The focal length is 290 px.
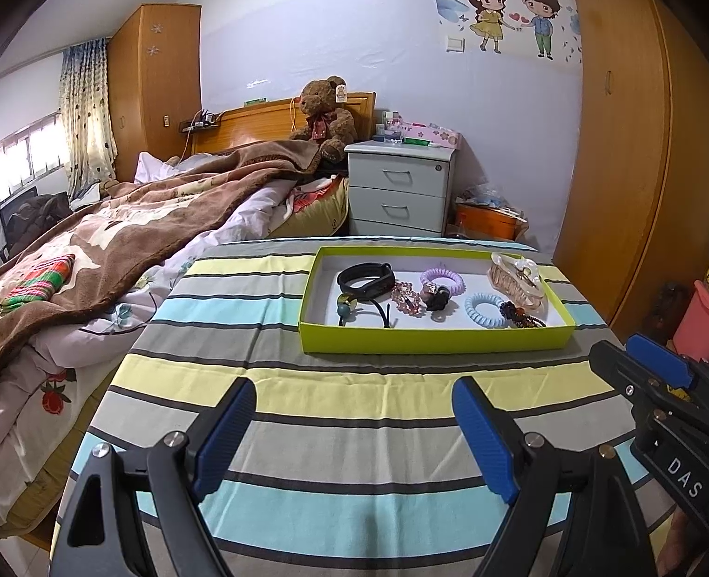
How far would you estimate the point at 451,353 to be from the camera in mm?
249

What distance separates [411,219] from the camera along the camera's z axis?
1083 mm

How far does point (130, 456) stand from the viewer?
52 millimetres

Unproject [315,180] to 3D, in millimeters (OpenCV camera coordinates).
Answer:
(-159, -450, 1123)

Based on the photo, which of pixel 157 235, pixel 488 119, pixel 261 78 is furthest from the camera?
pixel 261 78

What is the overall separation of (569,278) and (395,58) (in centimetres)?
137.0

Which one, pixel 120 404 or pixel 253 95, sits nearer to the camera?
pixel 120 404

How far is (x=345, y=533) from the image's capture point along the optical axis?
0.407ft

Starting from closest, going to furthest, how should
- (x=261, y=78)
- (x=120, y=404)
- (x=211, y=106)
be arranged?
(x=120, y=404), (x=261, y=78), (x=211, y=106)

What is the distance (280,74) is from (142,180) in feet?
3.75

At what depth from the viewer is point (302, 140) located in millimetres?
1148

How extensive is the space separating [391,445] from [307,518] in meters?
0.08

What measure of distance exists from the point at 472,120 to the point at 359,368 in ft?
4.65

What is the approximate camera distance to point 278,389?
0.22m

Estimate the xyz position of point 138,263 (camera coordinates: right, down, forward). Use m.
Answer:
(-0.469, -0.060, 0.491)

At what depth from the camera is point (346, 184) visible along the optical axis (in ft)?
3.71

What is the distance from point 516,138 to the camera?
3.631ft

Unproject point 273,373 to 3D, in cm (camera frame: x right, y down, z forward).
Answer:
(-6.9, 7.2, 23.1)

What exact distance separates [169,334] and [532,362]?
0.38m

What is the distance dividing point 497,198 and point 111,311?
58.67 inches

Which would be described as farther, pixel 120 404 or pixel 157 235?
pixel 157 235

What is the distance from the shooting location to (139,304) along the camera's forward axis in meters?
0.43
